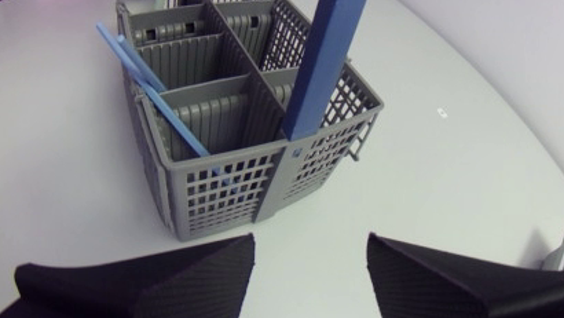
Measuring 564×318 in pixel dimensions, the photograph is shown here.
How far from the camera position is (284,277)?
0.241 meters

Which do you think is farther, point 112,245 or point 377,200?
point 377,200

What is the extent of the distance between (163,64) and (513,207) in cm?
47.2

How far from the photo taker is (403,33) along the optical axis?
1.843ft

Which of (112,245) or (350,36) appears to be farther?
(112,245)

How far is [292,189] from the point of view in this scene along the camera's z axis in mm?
239

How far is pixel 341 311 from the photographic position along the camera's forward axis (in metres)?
0.233

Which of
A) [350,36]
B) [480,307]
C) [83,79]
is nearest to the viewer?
[480,307]

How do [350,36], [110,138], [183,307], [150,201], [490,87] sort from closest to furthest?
1. [183,307]
2. [350,36]
3. [150,201]
4. [110,138]
5. [490,87]

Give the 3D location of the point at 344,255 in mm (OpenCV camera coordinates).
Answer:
(54, 86, 265)

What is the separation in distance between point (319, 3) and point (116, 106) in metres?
0.261

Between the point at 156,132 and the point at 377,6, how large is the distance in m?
0.630

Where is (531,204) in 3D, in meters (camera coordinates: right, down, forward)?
(0.391, 0.073, 0.375)

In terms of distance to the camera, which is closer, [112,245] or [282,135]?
[282,135]

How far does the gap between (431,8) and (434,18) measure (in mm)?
26

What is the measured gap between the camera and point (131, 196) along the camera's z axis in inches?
9.75

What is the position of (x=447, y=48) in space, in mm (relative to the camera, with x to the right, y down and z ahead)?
(361, -247, 591)

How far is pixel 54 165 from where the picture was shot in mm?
240

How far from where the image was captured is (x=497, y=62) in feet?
1.795

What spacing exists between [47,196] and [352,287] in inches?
11.18

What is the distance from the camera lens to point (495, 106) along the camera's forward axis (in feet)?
1.684

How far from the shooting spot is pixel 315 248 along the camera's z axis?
26.3 centimetres

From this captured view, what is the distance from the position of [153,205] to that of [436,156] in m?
0.338
